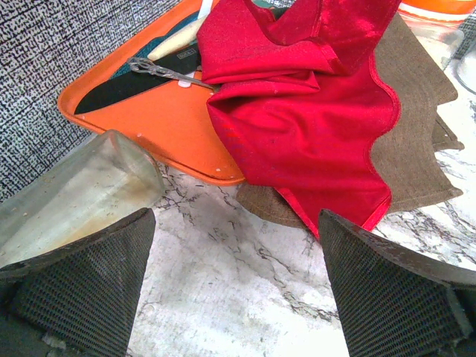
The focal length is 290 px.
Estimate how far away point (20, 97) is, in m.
0.259
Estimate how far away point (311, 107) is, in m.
0.235
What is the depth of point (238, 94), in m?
0.226
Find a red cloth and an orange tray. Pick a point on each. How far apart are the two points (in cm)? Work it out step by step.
Red cloth: at (301, 108), depth ~ 23.4 cm
Orange tray: at (166, 118), depth ~ 29.3 cm
Offset in the image plane ~ 12.3 cm
Depth offset = 29.3 - 23.4 = 5.9 cm
Straight-line distance = sqrt(offset in the image plane**2 + depth offset**2) = sqrt(12.3**2 + 5.9**2) = 13.6 cm
